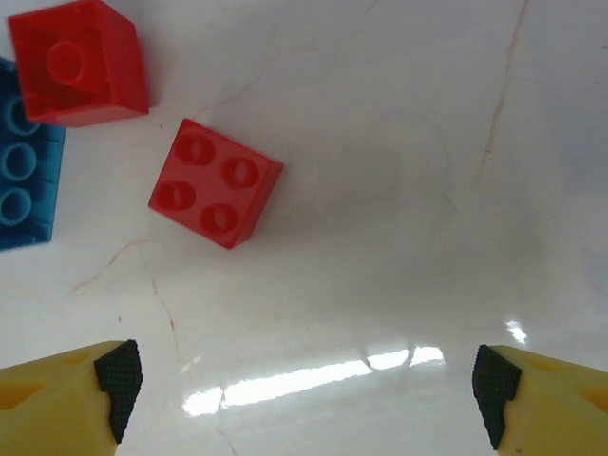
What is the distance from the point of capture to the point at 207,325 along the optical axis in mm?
143

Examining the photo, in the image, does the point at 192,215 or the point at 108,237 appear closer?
the point at 192,215

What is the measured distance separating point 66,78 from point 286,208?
0.080 m

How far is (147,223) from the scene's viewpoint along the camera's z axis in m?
0.141

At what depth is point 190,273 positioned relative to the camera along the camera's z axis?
0.462 ft

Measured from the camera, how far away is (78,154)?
0.462 ft

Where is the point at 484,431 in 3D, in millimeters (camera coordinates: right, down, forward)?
(66, 73, 133)

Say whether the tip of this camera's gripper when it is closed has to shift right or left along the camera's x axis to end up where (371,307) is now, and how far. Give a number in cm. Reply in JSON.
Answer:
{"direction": "right", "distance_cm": 2.3}

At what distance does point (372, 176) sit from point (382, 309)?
0.154ft

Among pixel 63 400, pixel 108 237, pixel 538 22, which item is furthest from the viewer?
pixel 108 237

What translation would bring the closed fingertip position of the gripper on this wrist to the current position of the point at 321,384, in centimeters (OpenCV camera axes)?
(0.6, 2.5, 4.5)

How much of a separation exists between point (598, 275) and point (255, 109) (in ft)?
0.418

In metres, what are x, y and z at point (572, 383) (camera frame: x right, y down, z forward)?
(0.051, 0.029, 0.070)

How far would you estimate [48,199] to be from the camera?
0.141m

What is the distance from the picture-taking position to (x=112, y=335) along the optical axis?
0.149 m

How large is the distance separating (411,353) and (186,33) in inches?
5.46

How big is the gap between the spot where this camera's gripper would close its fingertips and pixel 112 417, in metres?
0.046

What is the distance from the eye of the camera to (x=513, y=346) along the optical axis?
128mm

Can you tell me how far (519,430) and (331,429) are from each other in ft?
0.267

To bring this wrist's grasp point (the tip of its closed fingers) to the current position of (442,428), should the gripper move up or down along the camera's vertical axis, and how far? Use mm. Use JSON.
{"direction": "down", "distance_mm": 40}

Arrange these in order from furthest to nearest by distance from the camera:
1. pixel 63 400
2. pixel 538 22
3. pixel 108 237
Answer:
pixel 108 237, pixel 538 22, pixel 63 400

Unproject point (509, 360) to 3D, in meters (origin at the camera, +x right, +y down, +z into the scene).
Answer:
(0.044, 0.028, 0.079)

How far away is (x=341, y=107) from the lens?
0.414ft

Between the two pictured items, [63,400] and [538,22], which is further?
[538,22]

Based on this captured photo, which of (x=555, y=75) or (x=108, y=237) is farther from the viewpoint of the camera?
(x=108, y=237)

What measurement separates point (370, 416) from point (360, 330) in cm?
3.4

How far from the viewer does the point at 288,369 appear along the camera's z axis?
5.53 inches
